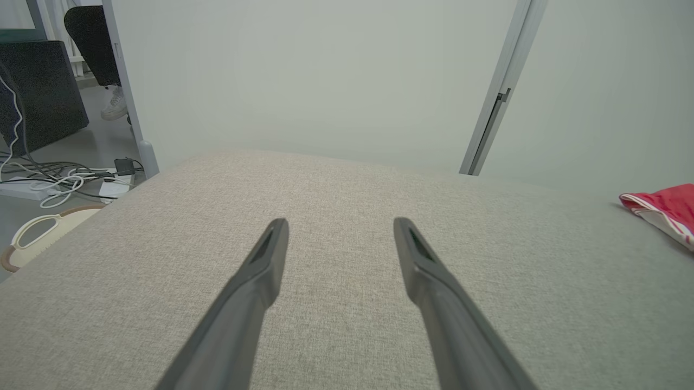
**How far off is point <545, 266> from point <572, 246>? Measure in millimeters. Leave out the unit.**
74

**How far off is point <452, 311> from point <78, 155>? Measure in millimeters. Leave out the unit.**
1670

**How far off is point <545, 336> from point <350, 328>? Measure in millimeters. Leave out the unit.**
160

